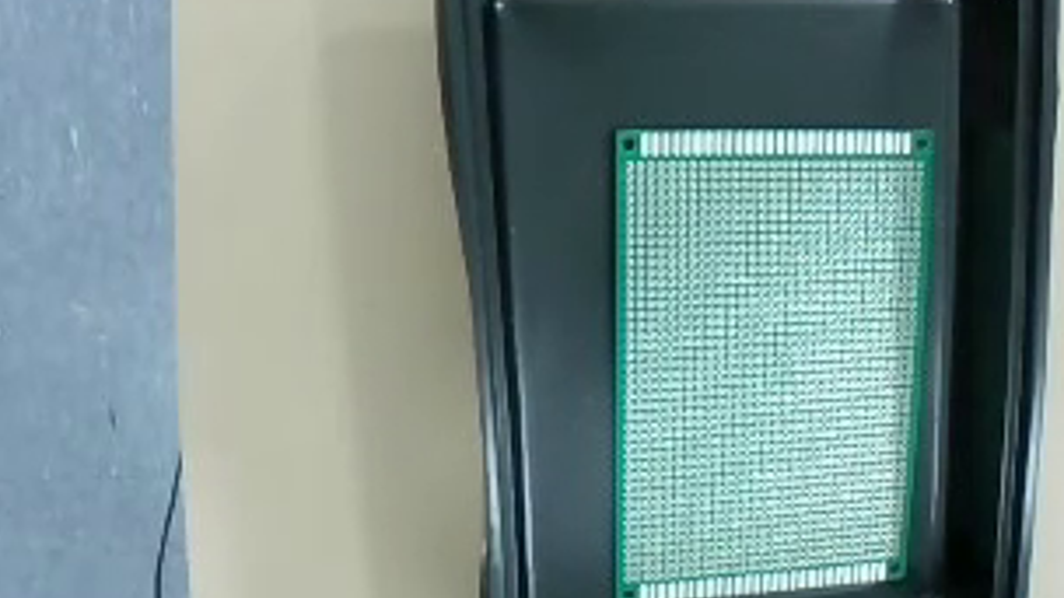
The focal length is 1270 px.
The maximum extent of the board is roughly 11.8 cm.
